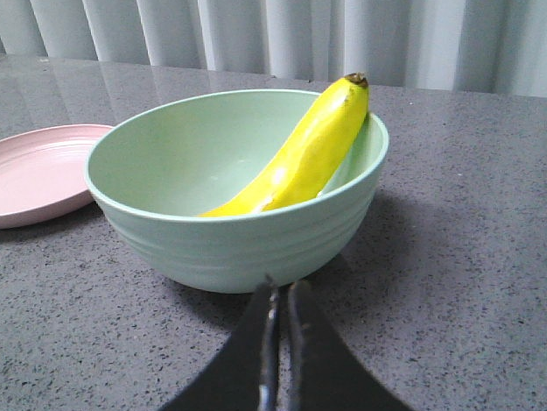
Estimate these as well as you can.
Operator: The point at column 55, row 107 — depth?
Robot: 0.671 meters
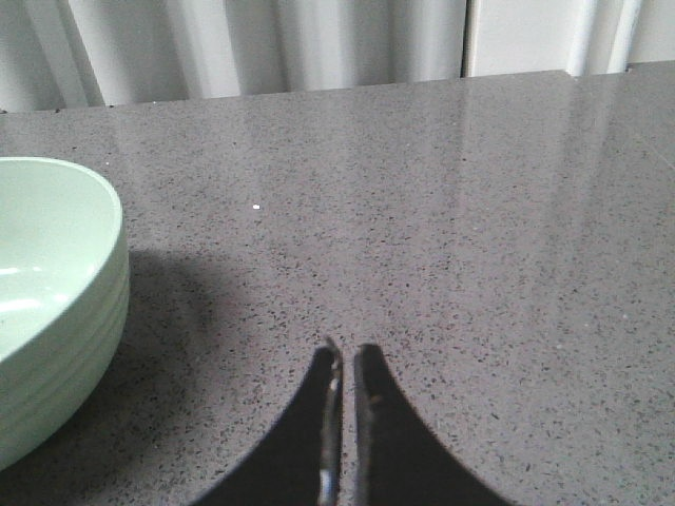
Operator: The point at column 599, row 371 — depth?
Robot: 0.272 meters
